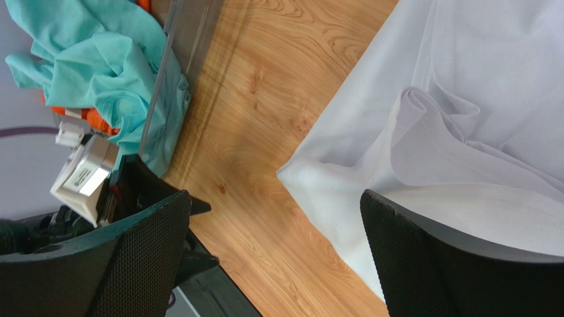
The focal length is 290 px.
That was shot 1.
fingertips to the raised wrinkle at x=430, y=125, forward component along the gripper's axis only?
Roughly 8.1 centimeters.
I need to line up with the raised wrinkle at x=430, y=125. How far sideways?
Right 12.1 centimeters.
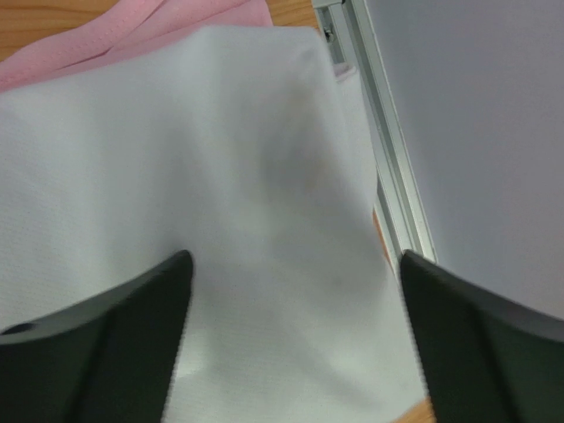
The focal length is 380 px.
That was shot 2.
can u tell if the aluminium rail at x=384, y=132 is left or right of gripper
Right.
